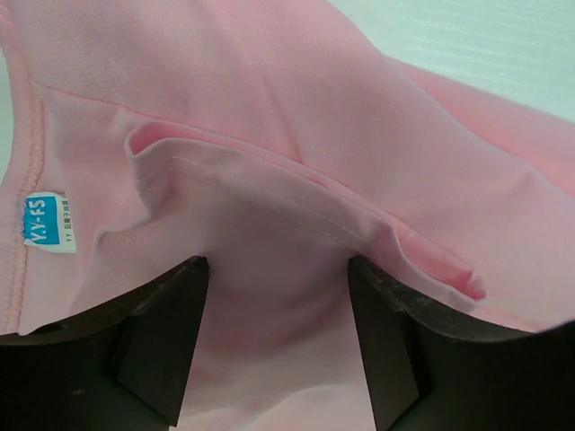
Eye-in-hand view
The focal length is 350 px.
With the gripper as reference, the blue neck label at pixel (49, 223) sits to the left.
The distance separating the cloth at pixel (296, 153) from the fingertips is 1.8 inches.
